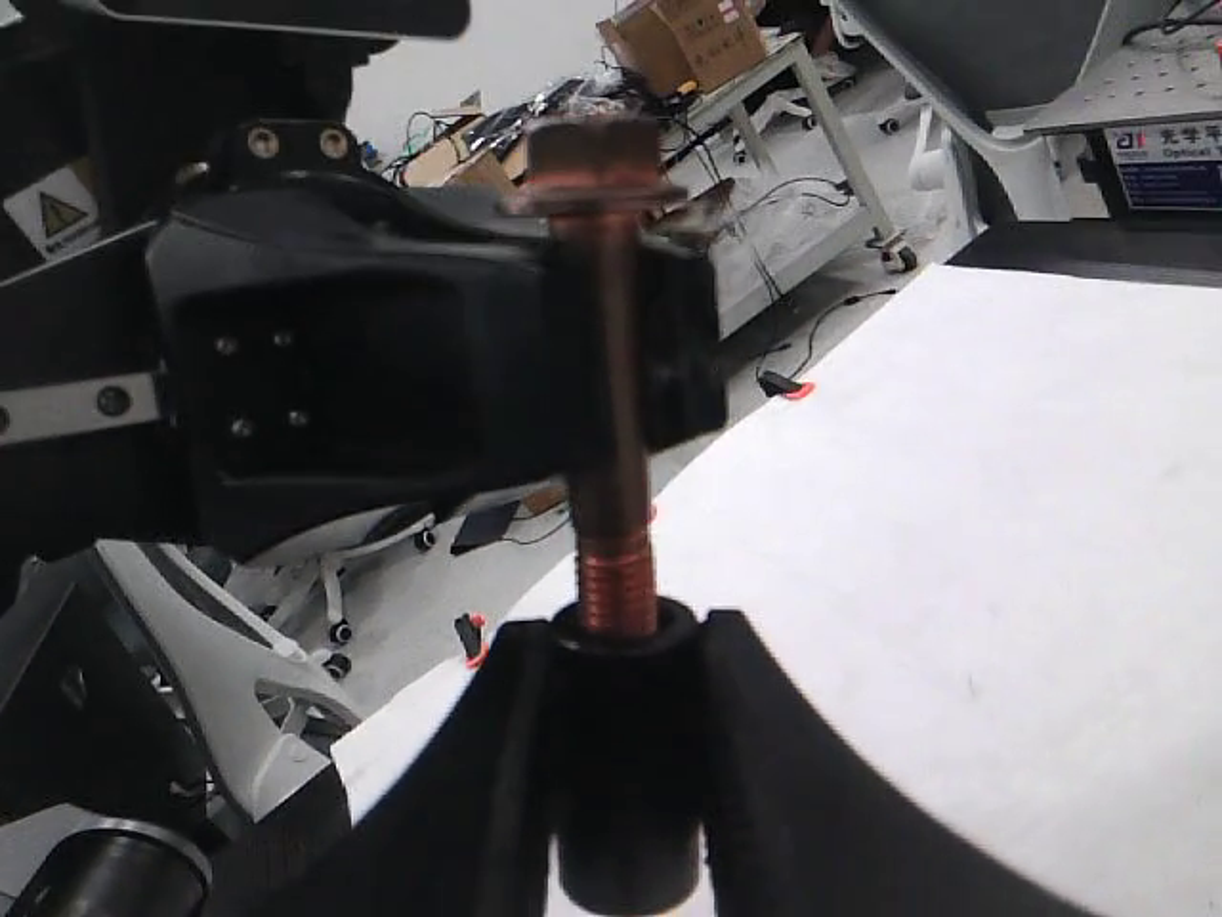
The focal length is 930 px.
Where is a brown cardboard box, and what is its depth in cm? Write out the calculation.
Position in the image: (676, 42)
Edges: (610, 47), (764, 47)
Apparent size = 764 - 610 = 154 px
True size ≈ 39.5 cm
Depth = focal length × true size / apparent size = 930 × 39.5 / 154 = 238.5 cm
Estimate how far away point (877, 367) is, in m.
0.71
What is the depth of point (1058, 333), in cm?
62.3
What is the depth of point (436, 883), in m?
0.07
